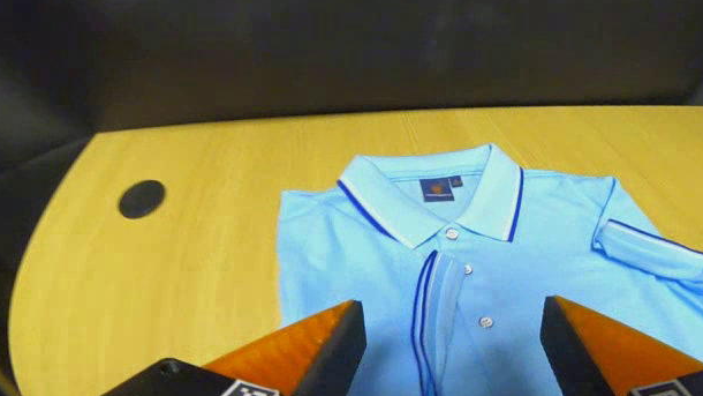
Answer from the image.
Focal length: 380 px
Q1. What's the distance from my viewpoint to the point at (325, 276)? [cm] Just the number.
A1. 24.2

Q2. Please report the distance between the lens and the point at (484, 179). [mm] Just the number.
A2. 277

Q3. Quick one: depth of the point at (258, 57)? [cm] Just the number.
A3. 34.6

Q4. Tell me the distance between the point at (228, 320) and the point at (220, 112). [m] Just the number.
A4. 0.265

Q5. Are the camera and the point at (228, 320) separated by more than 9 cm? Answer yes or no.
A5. yes

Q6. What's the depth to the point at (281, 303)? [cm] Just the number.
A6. 23.5

